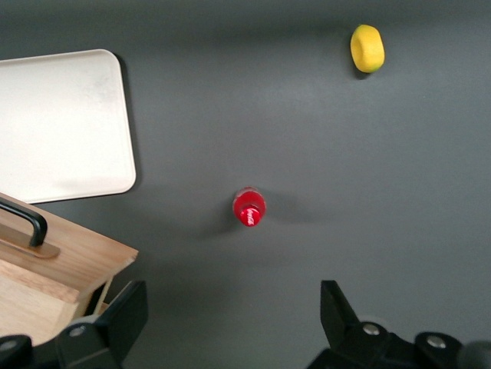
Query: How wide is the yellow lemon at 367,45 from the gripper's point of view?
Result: I'd say 2.1in.
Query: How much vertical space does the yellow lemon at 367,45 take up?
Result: It's 2.2in tall.
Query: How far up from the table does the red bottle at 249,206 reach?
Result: It's 7.5in tall.
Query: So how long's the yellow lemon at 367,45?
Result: It's about 3.2in long.
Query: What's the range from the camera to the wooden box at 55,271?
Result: Approximately 11.2in.
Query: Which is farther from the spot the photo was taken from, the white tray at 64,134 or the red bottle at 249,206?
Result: Probably the white tray.
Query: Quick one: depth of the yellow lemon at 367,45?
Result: 20.0in from the camera.
